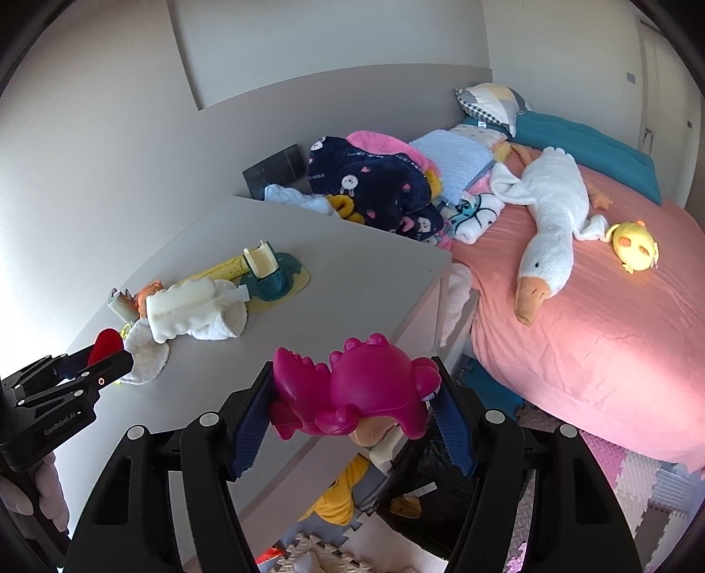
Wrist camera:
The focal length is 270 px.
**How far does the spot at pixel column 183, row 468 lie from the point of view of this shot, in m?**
Approximately 0.049 m

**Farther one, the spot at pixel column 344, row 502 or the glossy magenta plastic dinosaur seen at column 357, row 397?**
The spot at pixel column 344, row 502

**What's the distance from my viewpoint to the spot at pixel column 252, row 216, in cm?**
Approximately 43.8 cm

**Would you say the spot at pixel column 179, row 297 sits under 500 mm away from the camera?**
Yep

